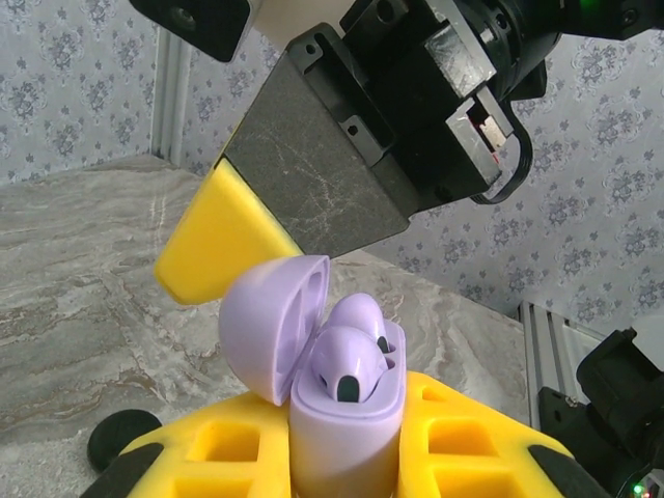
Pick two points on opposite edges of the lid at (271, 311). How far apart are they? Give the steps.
Physical size: about 2.6 cm
Opposite edges: (241, 379), (296, 257)
Size in the image = sqrt((296 - 241)^2 + (379 - 257)^2) = 134 px
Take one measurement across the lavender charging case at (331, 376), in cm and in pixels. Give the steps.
Physical size: about 3.0 cm
Opposite edges: (237, 376), (405, 376)
Size in the image = 405 - 237 = 168 px
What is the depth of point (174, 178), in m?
0.695
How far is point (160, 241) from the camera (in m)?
0.528
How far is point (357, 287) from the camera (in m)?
0.569
